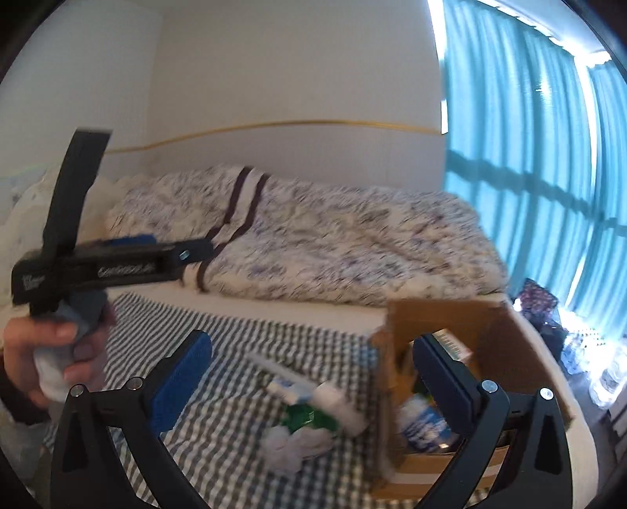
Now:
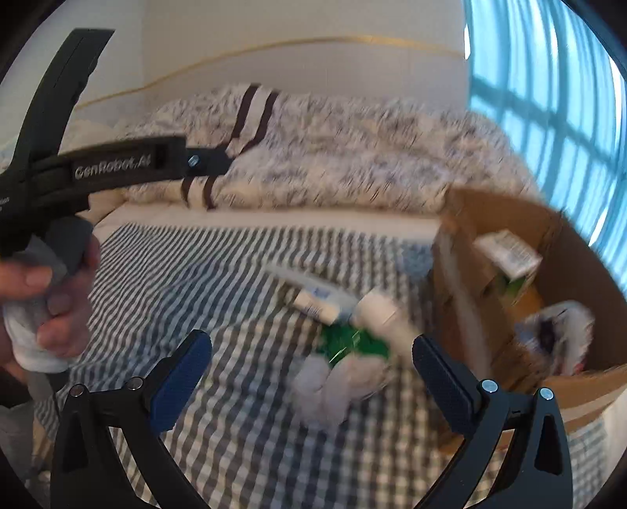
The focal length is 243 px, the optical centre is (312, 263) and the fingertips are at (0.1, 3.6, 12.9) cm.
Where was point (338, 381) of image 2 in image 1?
[296, 444]
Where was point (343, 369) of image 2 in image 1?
[299, 435]
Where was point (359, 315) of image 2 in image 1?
[314, 399]
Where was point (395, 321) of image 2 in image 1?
[340, 405]
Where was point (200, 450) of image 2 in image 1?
[196, 483]
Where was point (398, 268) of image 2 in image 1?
[353, 361]
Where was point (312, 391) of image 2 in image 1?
[276, 449]
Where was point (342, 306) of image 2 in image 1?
[301, 393]
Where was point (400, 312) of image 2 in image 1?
[345, 398]
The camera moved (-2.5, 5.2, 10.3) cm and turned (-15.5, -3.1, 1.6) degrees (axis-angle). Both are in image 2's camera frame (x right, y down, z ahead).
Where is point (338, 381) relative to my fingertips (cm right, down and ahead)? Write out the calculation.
In image 1: (296, 444)
Lens distortion: too large to triangulate
Depth ≈ 19.1 cm
Right of the camera ≈ 2.2 cm
Down from the camera ≈ 10.3 cm
Offset = (right, down, depth) - fingertips = (2.2, 10.3, 19.1) - (0.1, 3.6, 12.9) = (2.1, 6.7, 6.2) cm
Between the fingers? no
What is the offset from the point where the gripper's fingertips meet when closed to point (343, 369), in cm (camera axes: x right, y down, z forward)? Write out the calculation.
In image 1: (299, 435)
Lens distortion: too large to triangulate
Depth ≈ 19.7 cm
Right of the camera ≈ 2.6 cm
Down from the camera ≈ 9.3 cm
Offset = (right, down, depth) - fingertips = (2.6, 9.3, 19.7) - (0.1, 3.6, 12.9) = (2.5, 5.7, 6.8) cm
Between the fingers? no
